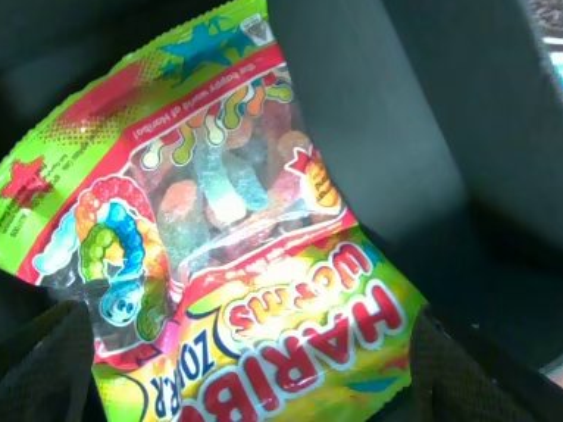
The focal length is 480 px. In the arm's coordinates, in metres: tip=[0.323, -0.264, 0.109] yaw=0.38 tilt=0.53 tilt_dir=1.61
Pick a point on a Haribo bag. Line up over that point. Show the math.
Haribo bag: at (160, 208)
Where the gripper would land: (198, 255)
Gap right in the image ~ -0.014 m
Gap up in the image ~ 0.018 m
Image right, in the arm's axes = (cos(yaw), sin(yaw)) = (cos(0.38), sin(0.38)) = (0.929, 0.371)
Image up, in the arm's axes = (-sin(yaw), cos(yaw)) = (-0.371, 0.929)
Move = gap right * image right + gap up * image up = -0.014 * (0.929, 0.371) + 0.018 * (-0.371, 0.929) = (-0.020, 0.012) m
Goal = tip + move = (0.323, -0.264) + (-0.020, 0.012) = (0.303, -0.252) m
Length of the move = sqrt((-0.020)**2 + 0.012**2) = 0.023 m
Lined up already (within 0.02 m)? 0.023 >= 0.02, so no
